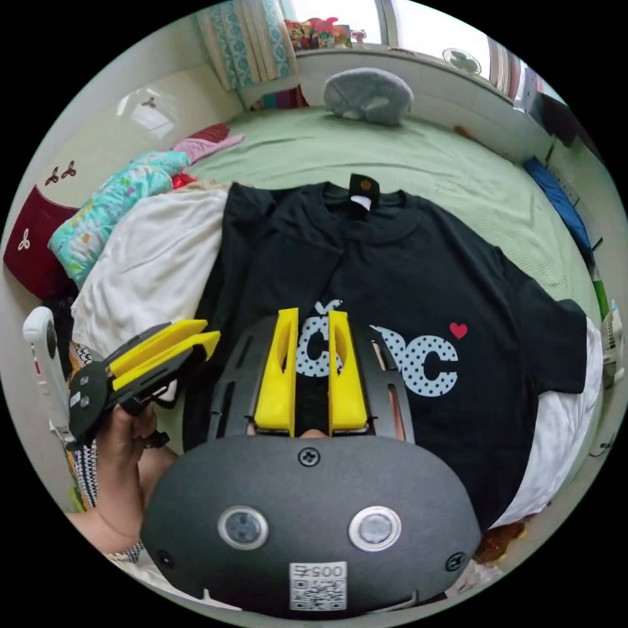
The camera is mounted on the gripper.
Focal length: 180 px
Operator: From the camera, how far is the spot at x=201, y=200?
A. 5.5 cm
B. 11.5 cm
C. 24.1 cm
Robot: C
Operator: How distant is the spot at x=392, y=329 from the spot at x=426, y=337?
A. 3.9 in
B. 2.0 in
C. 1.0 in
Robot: B
